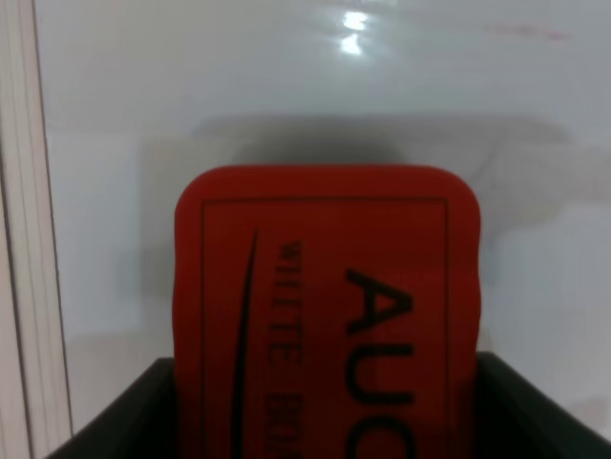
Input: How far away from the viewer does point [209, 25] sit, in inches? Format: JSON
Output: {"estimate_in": 4.9}
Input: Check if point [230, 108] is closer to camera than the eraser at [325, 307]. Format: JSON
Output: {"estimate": false}
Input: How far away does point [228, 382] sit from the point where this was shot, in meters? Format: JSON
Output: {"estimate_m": 0.099}
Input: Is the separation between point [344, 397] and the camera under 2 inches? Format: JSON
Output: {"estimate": false}
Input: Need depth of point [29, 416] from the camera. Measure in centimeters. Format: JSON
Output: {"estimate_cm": 14.0}
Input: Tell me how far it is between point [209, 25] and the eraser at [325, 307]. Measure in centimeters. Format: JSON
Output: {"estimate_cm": 6.6}
